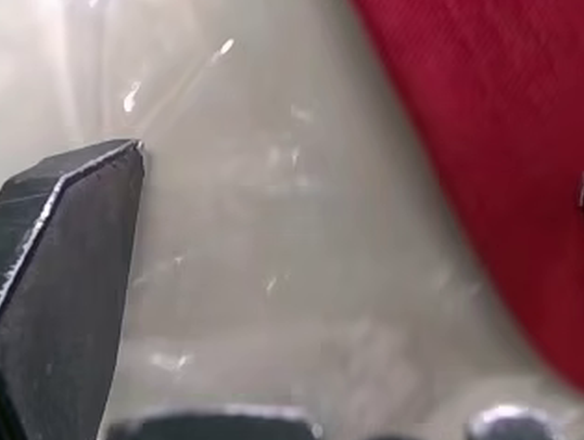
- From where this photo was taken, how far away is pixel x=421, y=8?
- 11.1 cm
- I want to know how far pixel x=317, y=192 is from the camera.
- 11.0 cm
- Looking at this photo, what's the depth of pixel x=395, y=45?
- 11.1 cm
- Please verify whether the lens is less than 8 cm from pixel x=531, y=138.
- No
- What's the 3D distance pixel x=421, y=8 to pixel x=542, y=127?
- 2.6 cm
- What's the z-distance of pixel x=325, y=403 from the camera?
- 10.5 cm
